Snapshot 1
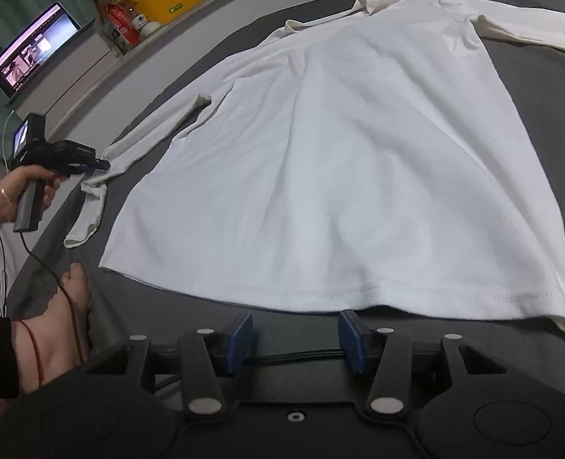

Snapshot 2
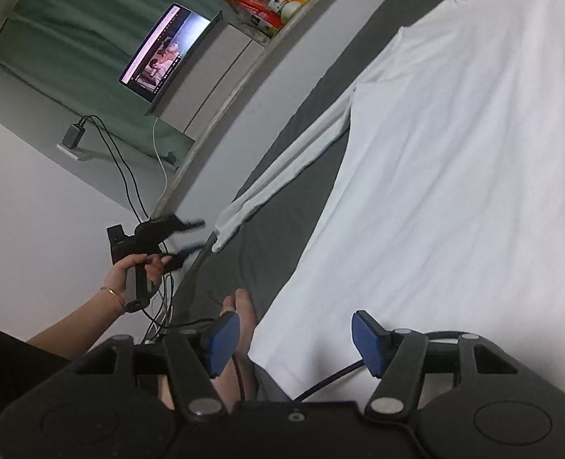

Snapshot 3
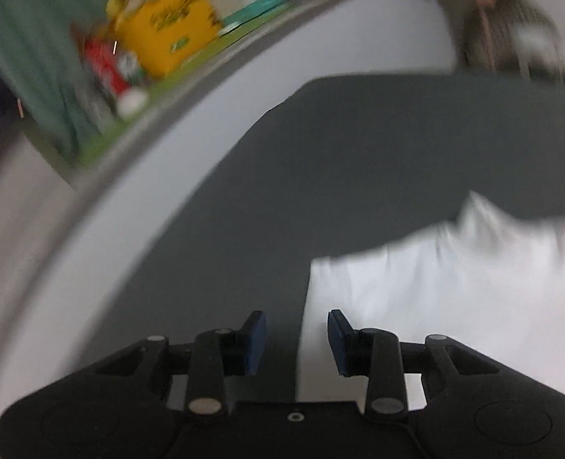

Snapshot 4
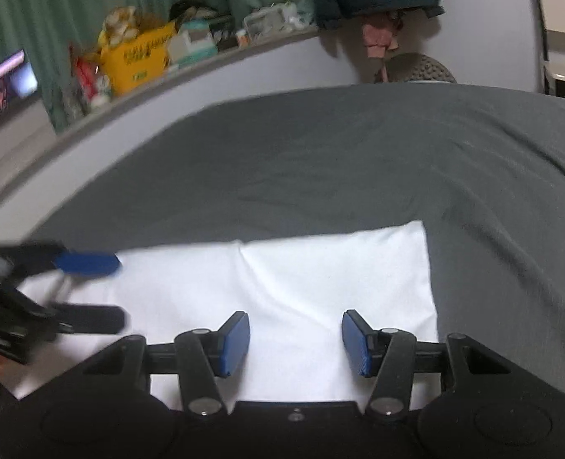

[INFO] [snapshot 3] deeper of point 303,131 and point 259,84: Point 259,84
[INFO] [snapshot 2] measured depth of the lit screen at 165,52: 746mm
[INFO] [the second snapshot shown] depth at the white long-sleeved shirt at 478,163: 152mm
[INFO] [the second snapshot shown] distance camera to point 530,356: 80mm
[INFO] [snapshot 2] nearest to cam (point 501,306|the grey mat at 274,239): Point 501,306
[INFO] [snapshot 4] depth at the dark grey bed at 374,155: 302mm
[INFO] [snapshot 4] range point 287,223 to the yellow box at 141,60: 1159mm
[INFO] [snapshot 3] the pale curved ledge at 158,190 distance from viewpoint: 459mm
